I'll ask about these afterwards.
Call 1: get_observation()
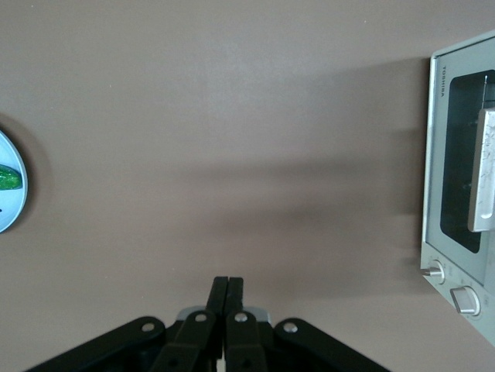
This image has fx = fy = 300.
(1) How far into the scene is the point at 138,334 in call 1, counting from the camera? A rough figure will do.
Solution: 0.10 m
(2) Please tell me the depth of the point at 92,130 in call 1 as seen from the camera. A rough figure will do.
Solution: 0.50 m
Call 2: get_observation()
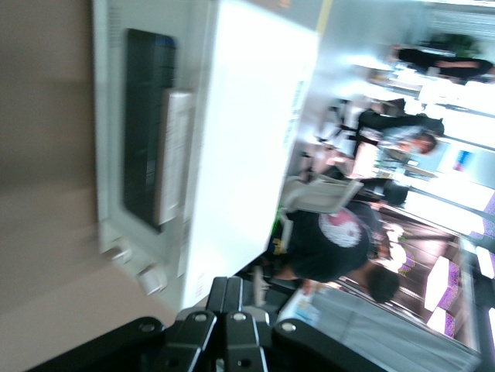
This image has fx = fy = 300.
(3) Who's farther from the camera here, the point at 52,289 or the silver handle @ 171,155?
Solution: the point at 52,289
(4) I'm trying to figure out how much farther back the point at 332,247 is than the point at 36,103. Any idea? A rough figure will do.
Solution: 1.22 m
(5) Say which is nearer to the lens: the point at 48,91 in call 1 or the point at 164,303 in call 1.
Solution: the point at 48,91 in call 1
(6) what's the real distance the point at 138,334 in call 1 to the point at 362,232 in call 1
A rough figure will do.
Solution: 0.50 m
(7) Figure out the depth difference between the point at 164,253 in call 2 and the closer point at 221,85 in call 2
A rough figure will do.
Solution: 0.09 m
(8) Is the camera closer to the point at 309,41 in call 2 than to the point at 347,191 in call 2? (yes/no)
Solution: yes
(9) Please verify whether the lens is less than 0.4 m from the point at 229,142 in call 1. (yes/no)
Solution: no
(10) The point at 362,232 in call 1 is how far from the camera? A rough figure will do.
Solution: 0.53 m
